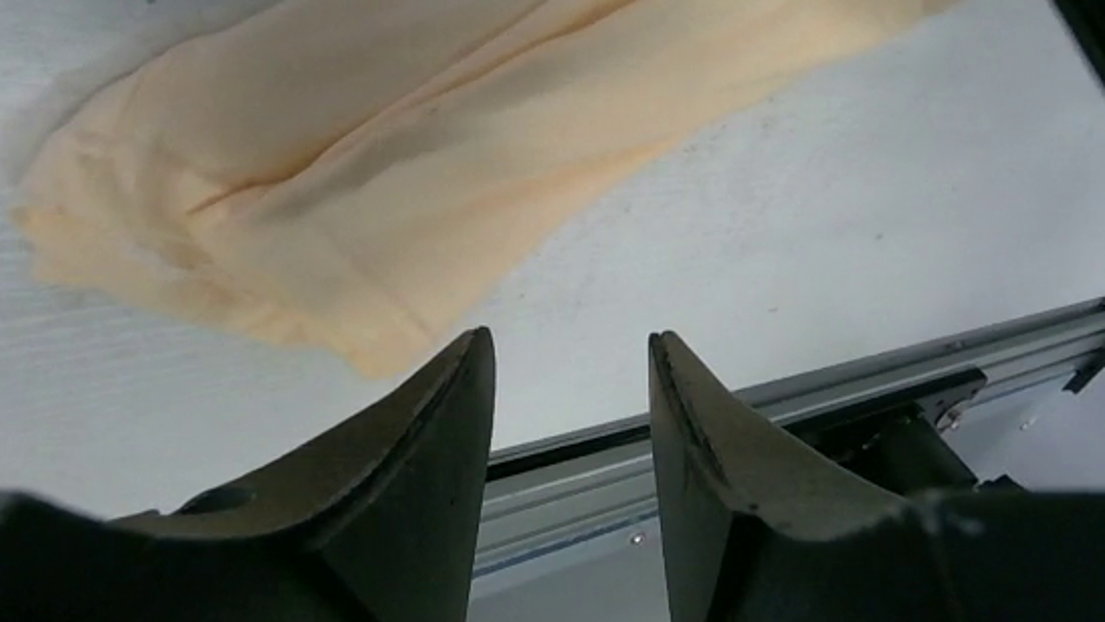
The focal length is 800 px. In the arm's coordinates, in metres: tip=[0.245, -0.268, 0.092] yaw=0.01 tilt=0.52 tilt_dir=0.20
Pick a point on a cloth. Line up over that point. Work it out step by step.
Cloth: pixel (328, 170)
Where the gripper would land: (449, 152)
Gap right in the picture ≈ -0.028 m
Gap up in the picture ≈ 0.005 m (as if seen from straight overhead; perspective puts the point's pixel below the landing spot)
Picture right, in the arm's axes = (cos(yaw), sin(yaw)) = (cos(0.01), sin(0.01)) = (1.000, 0.010)
Picture up, in the arm's axes = (-sin(yaw), cos(yaw)) = (-0.010, 1.000)
Move = gap right * picture right + gap up * picture up = -0.028 * (1.000, 0.010) + 0.005 * (-0.010, 1.000) = (-0.028, 0.005) m
Target = tip + move = (0.245, -0.268) + (-0.028, 0.005) = (0.217, -0.263) m
Distance to move = sqrt((-0.028)^2 + 0.005^2) = 0.028 m
Lined up already (within 0.02 m)? 0.028 >= 0.02, so no
